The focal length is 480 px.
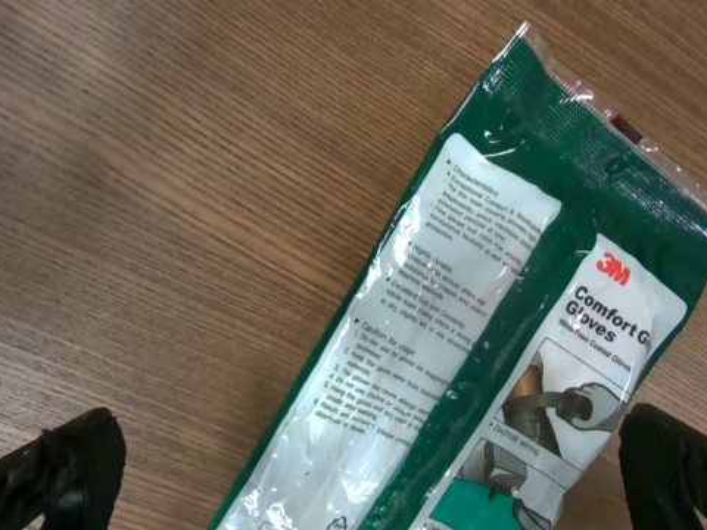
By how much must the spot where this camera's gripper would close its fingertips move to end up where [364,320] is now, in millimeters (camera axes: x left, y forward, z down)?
(-1, 78, -14)

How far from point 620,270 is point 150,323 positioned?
0.599 feet

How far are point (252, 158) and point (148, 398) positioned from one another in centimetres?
9.6

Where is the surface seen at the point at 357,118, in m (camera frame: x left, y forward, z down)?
(-0.002, 0.181, -0.055)

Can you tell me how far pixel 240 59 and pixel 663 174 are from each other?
18.0 cm

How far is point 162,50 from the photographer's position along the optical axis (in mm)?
168

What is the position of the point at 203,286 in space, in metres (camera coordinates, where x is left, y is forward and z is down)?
(0.055, 0.177, 0.008)

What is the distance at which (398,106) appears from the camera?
0.183 m

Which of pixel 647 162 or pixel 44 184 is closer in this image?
pixel 44 184

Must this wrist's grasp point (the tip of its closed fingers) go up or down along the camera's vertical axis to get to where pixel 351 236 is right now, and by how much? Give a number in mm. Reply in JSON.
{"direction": "up", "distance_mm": 45}

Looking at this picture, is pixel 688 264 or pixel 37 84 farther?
pixel 688 264

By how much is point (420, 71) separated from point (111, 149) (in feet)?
0.381

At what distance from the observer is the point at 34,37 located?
0.531ft

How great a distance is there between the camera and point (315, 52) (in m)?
0.177

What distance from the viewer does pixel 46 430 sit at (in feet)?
0.567

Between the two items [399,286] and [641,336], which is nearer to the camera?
[399,286]

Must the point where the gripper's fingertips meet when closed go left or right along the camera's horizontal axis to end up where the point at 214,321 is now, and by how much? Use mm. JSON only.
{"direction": "left", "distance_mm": 54}

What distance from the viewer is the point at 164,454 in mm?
180

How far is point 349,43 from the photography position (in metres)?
0.178

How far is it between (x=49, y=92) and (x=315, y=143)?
0.298 feet

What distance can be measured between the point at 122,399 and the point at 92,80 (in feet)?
0.370

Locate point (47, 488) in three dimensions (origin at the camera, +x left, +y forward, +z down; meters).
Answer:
(0.046, 0.073, 0.034)

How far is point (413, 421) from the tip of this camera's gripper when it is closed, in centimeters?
9.2

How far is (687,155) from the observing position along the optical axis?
206mm

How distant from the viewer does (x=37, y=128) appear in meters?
0.164
